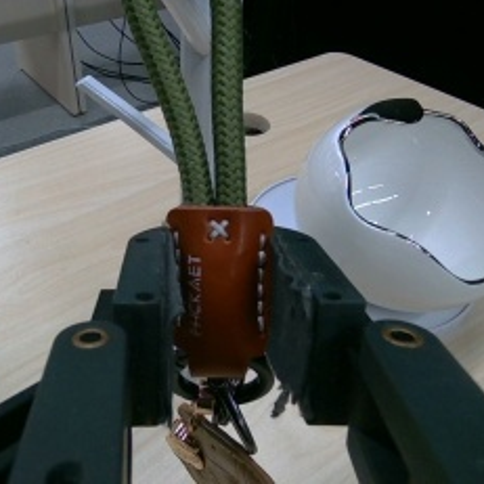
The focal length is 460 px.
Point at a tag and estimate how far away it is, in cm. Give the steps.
Position in the image: (221, 233)
Edge pixels: (221, 208), (221, 376)
Span in the image = 376 - 208 = 168 px
Physical span: about 3.7 cm
Distance from the camera = focal length * physical span / span in the image = 460 * 3.7 / 168 = 10.1 cm
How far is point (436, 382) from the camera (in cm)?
6.0
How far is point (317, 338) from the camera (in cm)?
7.7
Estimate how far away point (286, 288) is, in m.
0.087
